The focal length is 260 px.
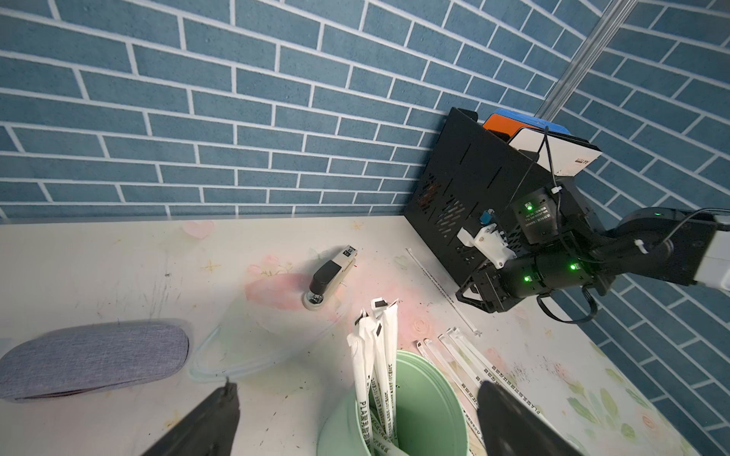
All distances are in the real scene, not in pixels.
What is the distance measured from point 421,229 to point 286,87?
421mm

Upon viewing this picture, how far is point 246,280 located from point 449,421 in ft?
1.151

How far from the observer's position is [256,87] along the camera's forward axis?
406 mm

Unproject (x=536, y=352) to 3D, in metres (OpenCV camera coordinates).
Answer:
(0.373, 0.209, 0.528)

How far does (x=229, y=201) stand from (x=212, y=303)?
21.5 cm

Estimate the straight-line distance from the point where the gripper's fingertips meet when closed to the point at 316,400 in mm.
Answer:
291

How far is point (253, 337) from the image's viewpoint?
0.372 m

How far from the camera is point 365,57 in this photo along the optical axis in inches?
17.25

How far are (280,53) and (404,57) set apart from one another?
0.220 metres

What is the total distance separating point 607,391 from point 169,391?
777mm

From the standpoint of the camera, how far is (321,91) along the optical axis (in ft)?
1.467

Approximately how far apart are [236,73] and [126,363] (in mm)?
388

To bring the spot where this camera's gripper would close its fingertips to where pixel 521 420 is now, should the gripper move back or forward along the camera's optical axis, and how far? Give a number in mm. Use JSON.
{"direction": "back", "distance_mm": 25}

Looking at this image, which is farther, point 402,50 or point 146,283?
point 402,50

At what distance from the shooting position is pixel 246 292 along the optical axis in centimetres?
41.8

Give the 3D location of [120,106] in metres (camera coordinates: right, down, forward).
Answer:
(-0.335, -0.184, 0.363)

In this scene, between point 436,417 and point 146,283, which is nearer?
point 436,417

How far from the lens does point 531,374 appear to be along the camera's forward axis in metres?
0.484

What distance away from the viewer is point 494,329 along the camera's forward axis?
534mm

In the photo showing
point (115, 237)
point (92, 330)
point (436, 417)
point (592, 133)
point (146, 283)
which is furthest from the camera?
point (592, 133)

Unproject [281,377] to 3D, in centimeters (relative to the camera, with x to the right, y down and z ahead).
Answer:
(-10.2, 17.0, 34.8)

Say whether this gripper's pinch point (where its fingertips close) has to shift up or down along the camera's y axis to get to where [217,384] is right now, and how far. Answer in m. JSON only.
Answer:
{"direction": "down", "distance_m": 0.114}

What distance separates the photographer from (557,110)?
663 mm

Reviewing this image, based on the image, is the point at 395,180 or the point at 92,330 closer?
the point at 92,330

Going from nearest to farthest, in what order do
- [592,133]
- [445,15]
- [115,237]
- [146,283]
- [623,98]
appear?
[146,283] < [115,237] < [445,15] < [623,98] < [592,133]

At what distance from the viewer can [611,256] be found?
268 mm

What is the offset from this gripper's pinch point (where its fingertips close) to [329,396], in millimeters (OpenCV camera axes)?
(-38, 144, 255)
